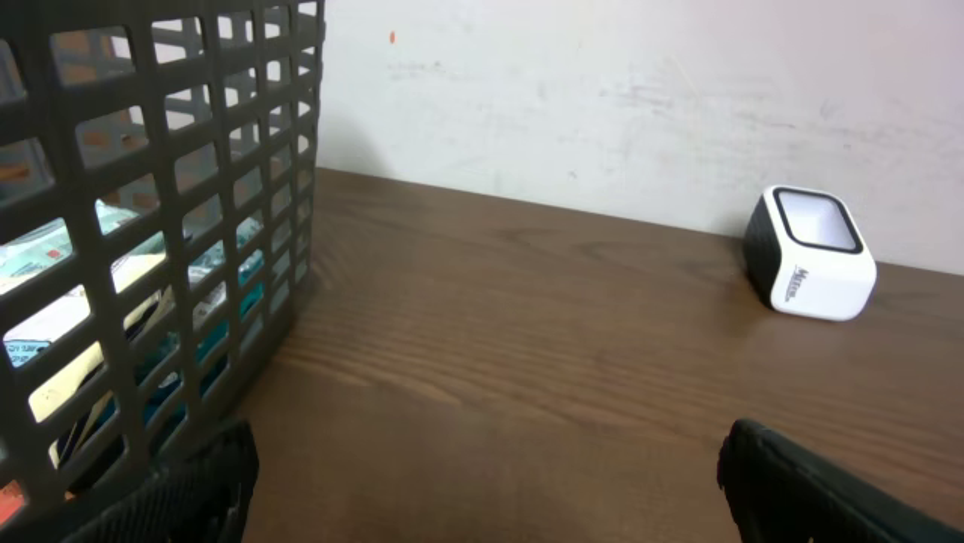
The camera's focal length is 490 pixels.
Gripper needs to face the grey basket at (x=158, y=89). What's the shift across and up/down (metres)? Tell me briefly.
Approximately 0.104 meters to the left and 0.056 meters up.
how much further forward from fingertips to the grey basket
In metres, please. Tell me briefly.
Close to 0.094 meters.
